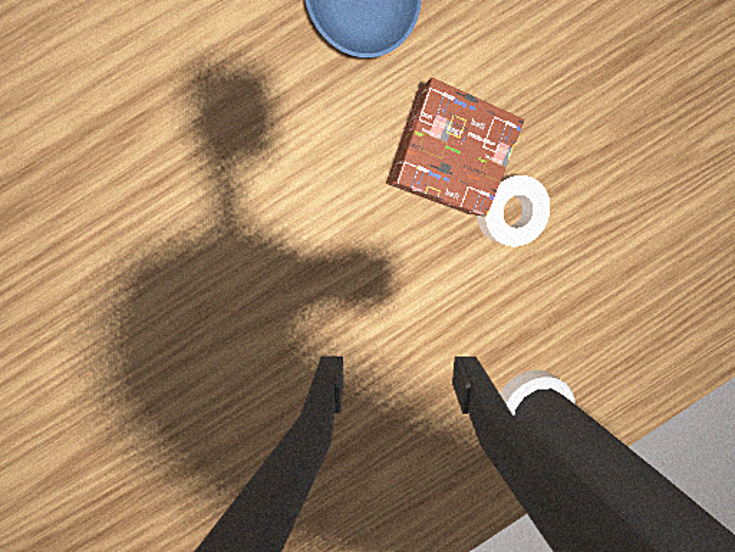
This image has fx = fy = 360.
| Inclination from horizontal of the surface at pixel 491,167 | 0° |
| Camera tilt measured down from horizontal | 74° |
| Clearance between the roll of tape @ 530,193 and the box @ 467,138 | 6 millimetres |
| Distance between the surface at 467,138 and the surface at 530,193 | 92 millimetres |
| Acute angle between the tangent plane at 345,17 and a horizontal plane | 1° |
